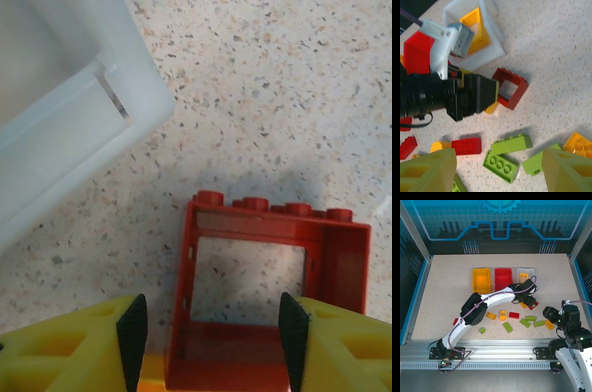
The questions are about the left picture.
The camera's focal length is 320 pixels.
How much distance separates the camera from the point at [69, 265]?
(A) 23.2 cm
(B) 12.5 cm
B
How far is the point at [219, 84] from me, looking through this camera?
(A) 9.4 cm
(B) 13.8 cm
B
What's the z-distance of the red frame brick at [275, 277] from the camera?
(A) 13.4 cm
(B) 8.6 cm
A
am i right that the point at [63, 52] is further from camera than the point at [17, 184]
(A) Yes
(B) No
A
Let me know the depth of the point at [308, 249].
(A) 7.1 cm
(B) 3.7 cm
(C) 13.5 cm
C
